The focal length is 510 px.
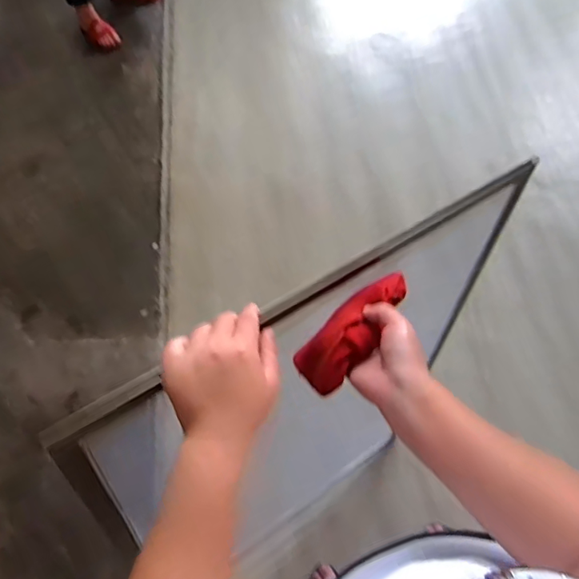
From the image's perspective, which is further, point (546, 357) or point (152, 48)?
point (152, 48)

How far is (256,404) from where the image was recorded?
1.391ft

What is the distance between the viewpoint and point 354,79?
6.845ft

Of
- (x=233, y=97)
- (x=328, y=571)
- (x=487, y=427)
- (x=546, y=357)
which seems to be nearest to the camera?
(x=487, y=427)

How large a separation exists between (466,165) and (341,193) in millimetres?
443

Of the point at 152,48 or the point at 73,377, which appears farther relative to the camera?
the point at 152,48

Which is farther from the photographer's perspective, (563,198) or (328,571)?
(563,198)

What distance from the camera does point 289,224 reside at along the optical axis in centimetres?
184.0

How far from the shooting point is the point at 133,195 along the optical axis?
72.90 inches

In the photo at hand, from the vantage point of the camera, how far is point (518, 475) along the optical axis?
1.363 ft

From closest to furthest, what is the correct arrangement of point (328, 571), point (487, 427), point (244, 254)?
1. point (487, 427)
2. point (328, 571)
3. point (244, 254)

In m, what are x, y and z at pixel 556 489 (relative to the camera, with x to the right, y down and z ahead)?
(0.212, 0.159, 0.409)

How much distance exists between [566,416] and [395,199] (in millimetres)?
877

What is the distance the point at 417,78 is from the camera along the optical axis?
2029mm

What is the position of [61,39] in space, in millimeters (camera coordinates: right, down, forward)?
(-1015, -1115, 2295)

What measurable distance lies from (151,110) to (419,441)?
6.293 feet

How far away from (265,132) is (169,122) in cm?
37.9

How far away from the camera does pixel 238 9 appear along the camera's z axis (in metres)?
2.324

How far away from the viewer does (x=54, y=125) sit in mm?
2050

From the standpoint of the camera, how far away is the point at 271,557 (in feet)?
4.348

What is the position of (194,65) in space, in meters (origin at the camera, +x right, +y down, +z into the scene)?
(-0.400, -0.947, 2.172)

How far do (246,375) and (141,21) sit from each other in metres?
2.370

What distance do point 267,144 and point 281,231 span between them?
39.0 cm
